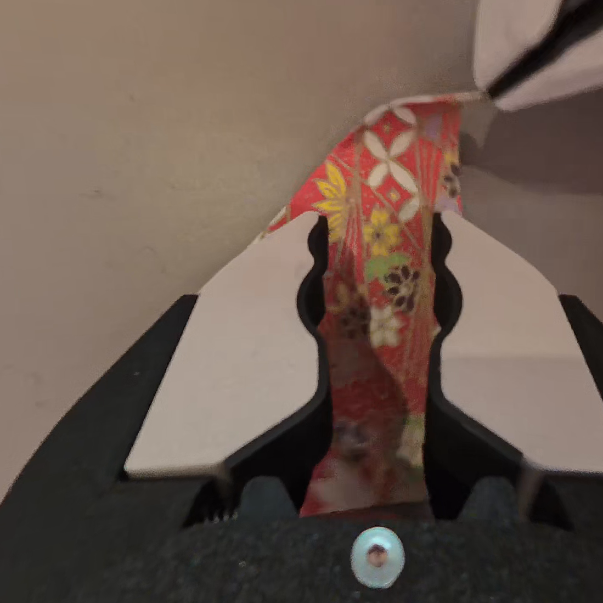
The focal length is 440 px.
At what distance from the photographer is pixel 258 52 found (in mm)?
148

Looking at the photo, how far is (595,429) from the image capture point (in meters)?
0.06

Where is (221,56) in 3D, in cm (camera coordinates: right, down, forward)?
(-2.6, -8.5, 15.0)

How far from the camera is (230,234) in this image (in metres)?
0.15

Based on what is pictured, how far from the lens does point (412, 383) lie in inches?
5.63

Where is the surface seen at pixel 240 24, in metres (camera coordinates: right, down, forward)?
(-0.020, -0.097, 0.149)

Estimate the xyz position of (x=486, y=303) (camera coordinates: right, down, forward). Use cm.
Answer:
(3.8, 0.0, 8.5)

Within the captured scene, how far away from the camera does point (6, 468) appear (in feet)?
0.52

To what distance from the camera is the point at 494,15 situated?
0.291 ft

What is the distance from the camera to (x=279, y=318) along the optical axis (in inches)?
3.55

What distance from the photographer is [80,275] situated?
0.16m

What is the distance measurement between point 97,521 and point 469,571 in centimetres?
4.6

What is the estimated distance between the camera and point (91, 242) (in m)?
0.15
